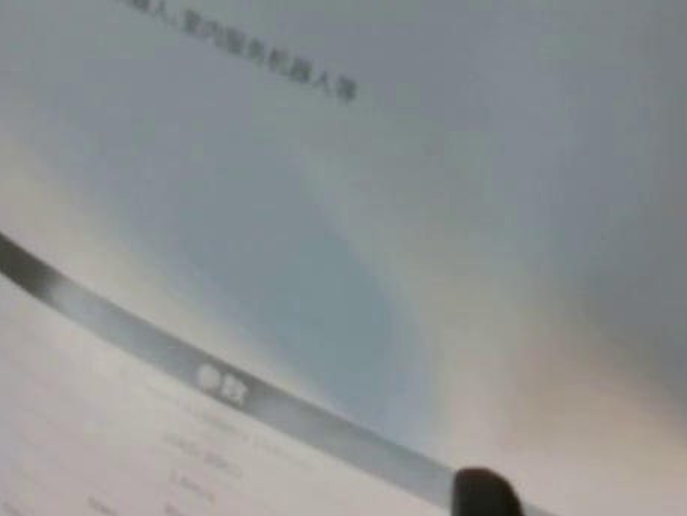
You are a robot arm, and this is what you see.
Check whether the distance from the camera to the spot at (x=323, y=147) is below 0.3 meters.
Yes

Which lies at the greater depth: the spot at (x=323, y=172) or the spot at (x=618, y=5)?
Of the two, the spot at (x=323, y=172) and the spot at (x=618, y=5), the farther is the spot at (x=323, y=172).

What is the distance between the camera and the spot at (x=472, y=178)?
The spot at (x=472, y=178) appears at a camera distance of 0.130 meters.

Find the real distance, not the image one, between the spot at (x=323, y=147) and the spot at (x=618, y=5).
A string stretched from the spot at (x=323, y=147) to the spot at (x=618, y=5) would measure 0.045 meters.

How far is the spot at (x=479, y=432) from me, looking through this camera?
Along the camera's viewing axis, the spot at (x=479, y=432) is 0.142 meters out.

